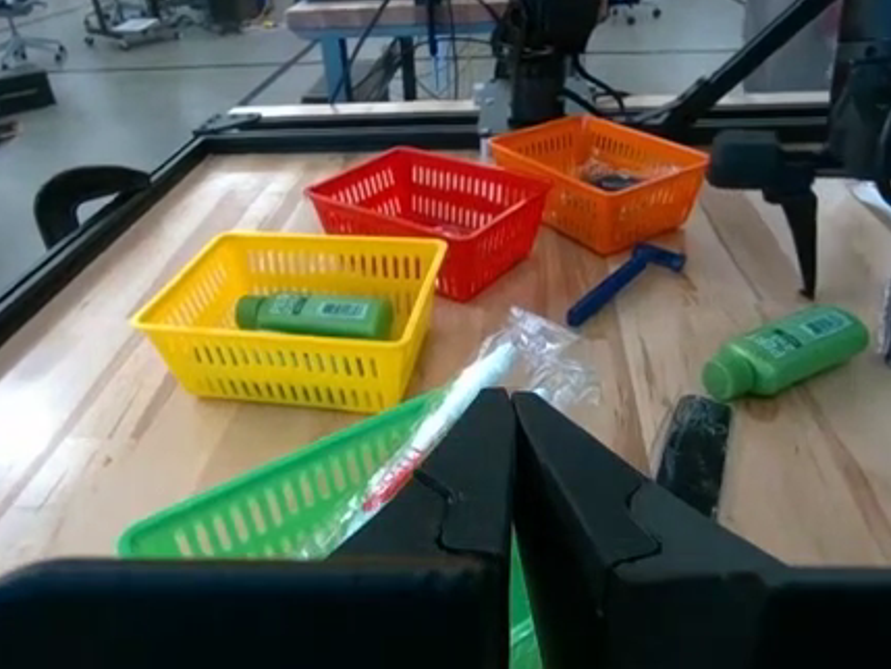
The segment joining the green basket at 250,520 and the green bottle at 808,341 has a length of 30.0 cm.
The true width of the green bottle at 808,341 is 3.6 cm.
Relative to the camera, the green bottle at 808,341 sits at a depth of 36.6 cm.
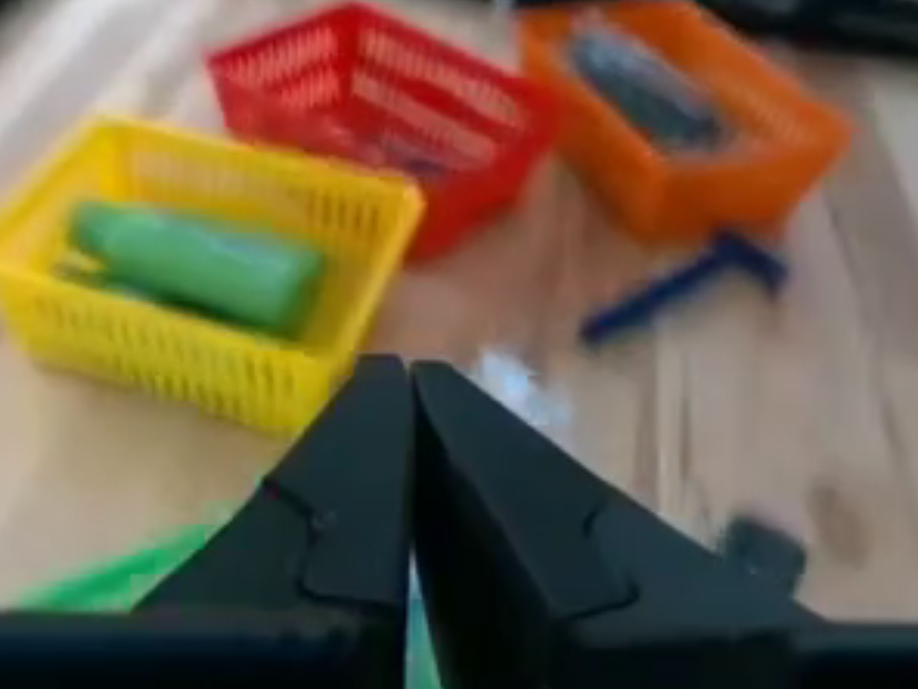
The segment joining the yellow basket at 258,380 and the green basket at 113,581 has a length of 10.3 cm.
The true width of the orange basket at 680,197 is 17.1 cm.
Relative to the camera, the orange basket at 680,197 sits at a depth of 46.3 cm.
